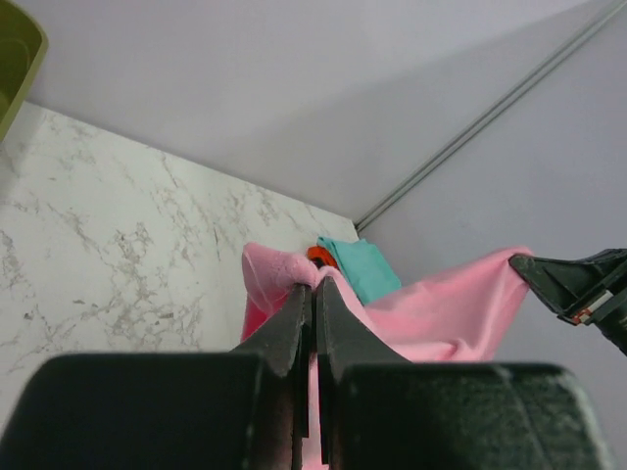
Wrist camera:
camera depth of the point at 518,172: 94.9 cm
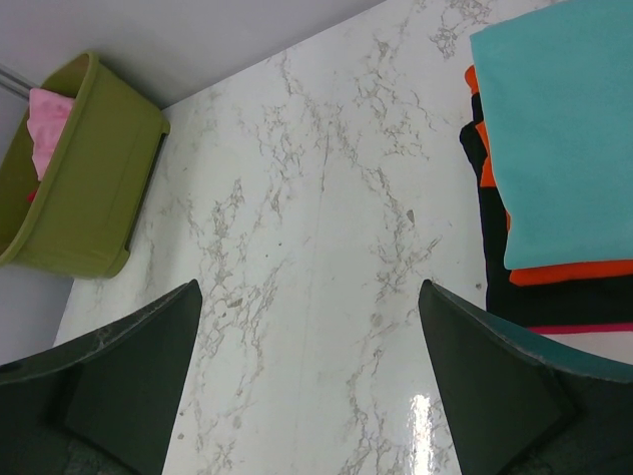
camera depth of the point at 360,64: 50.0 cm
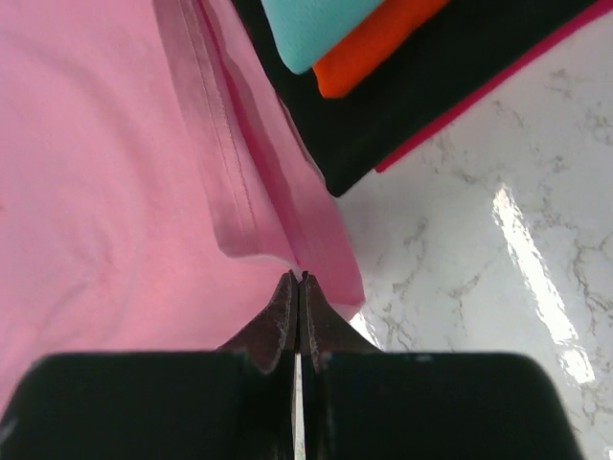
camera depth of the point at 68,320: 28.9 cm
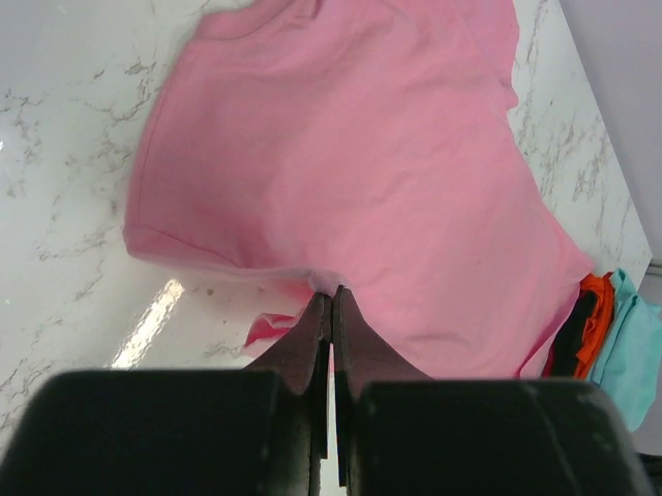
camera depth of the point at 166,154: 26.7 cm
